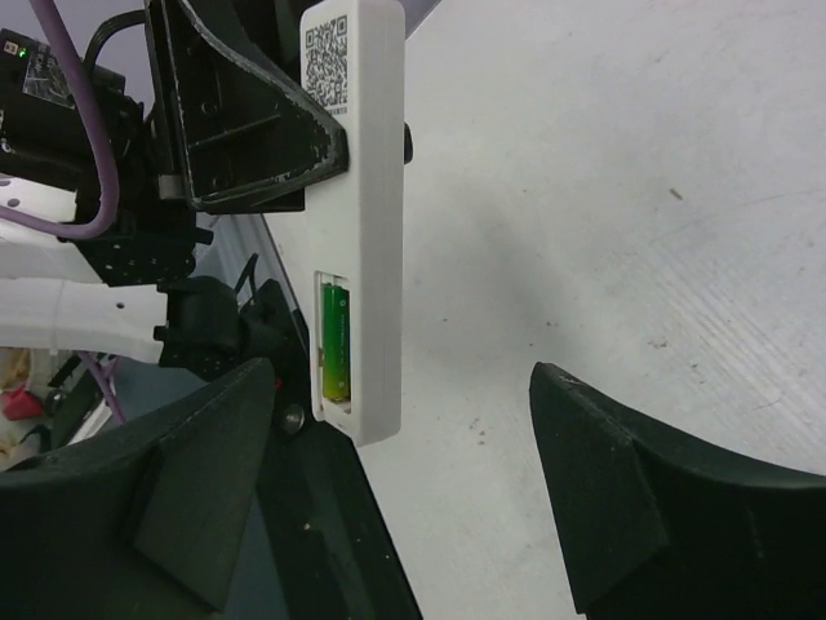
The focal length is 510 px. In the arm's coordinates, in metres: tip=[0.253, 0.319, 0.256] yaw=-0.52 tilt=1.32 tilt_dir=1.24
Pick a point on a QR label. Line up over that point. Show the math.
QR label: pixel (325, 83)
Going straight down, the gripper lands at: (622, 454)
Error right in the image ≈ -0.008 m
Error up in the image ≈ 0.090 m
Image right, in the arm's axes = (cos(yaw), sin(yaw)) = (cos(-0.52), sin(-0.52)) = (0.868, -0.497)
Image up, in the arm's axes = (-sin(yaw), cos(yaw)) = (0.497, 0.868)
Move = error right · image right + error up · image up = -0.008 · (0.868, -0.497) + 0.090 · (0.497, 0.868) = (0.038, 0.082) m
New position = tip + move = (0.253, 0.319) + (0.038, 0.082) = (0.291, 0.401) m
Length of the move = √(0.038² + 0.082²) = 0.090 m
Lined up before the move (within 0.02 m)? 0.090 ≥ 0.02, so no
